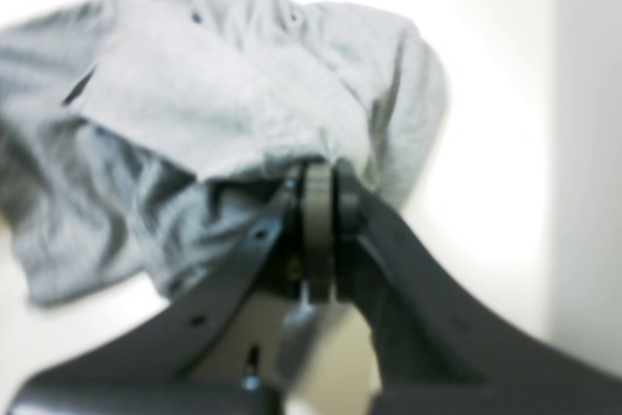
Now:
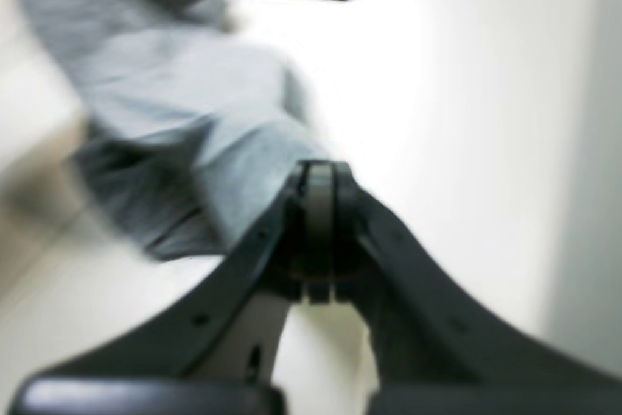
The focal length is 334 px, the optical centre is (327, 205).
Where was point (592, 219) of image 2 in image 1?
[592, 160]
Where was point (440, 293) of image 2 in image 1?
on the gripper
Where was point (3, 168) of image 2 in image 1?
out of view
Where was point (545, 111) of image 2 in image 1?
[531, 29]
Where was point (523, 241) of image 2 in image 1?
[520, 196]
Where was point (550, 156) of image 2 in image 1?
[541, 87]
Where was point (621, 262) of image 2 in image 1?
out of view
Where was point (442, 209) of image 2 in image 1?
[425, 169]
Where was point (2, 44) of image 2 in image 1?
out of view
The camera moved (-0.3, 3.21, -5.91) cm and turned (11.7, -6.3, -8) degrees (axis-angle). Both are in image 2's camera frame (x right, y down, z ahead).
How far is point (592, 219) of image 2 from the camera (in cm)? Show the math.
Match in image 1: (592, 160)
Lens distortion: small
Without the rotation = (592, 160) rotated by (-11.7, 6.3, 8) degrees = (659, 271)
Disparity in x = 659 - 592 = 67 px
Pixels from centre = 659 - 327 = 332 px
Depth = (focal length * move right - pixels from centre * move ahead) / disparity = (334 * (-0.3) - 332 * (-5.91)) / 67 = (-100.2 - (-1962.12)) / 67 = 1861.92 / 67 = 27.8 cm
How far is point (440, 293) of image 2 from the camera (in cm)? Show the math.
Match in image 1: it moves with the camera, so can't triangulate
Estimated depth: about 6.3 cm
